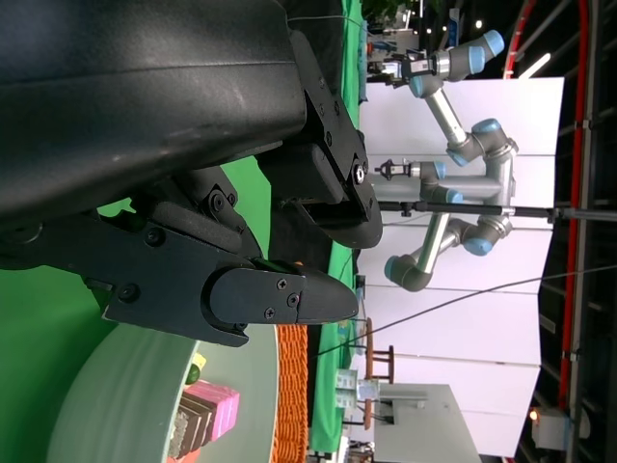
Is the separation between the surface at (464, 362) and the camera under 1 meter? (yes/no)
no
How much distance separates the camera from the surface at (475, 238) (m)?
The camera is 1.79 meters from the surface at (475, 238).
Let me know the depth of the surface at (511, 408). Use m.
It's roughly 2.23 meters from the lens.
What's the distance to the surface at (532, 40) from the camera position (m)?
It's 5.15 meters away.
